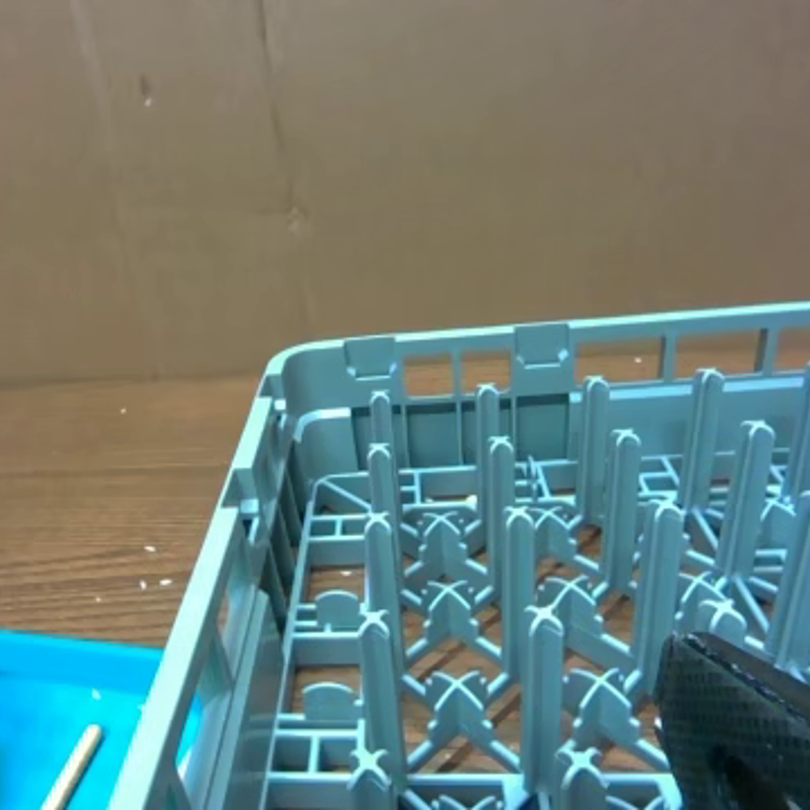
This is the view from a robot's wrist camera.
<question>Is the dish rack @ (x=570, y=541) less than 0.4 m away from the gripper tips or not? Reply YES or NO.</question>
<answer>YES</answer>
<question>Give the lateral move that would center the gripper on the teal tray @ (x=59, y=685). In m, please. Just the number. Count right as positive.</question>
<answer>-0.121</answer>
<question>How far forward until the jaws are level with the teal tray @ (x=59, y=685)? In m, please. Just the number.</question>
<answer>0.183</answer>
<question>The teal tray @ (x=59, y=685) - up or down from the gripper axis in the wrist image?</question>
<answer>down</answer>
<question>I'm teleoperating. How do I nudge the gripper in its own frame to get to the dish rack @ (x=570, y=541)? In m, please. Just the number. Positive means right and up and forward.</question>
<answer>(0.125, -0.142, 0.229)</answer>
